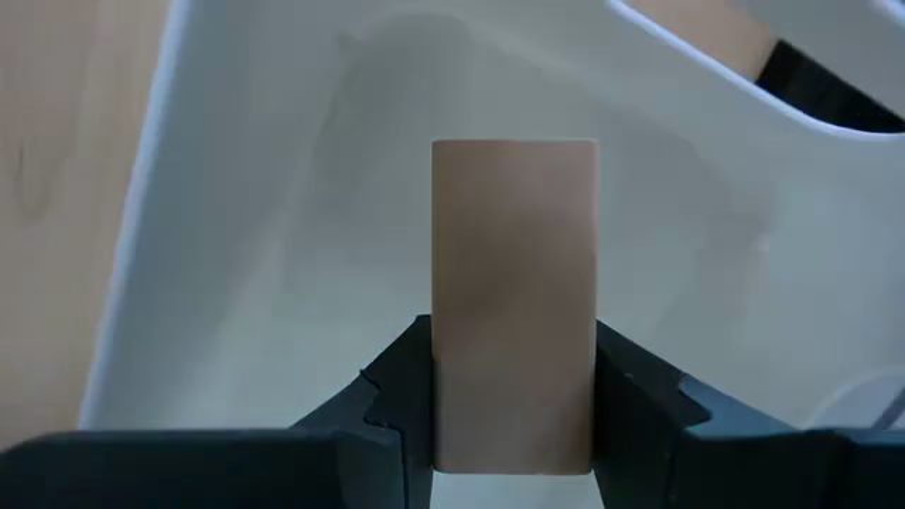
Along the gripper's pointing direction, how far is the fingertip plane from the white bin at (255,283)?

About 3.6 cm, forward only.

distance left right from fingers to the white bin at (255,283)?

7.4 cm left, approximately.

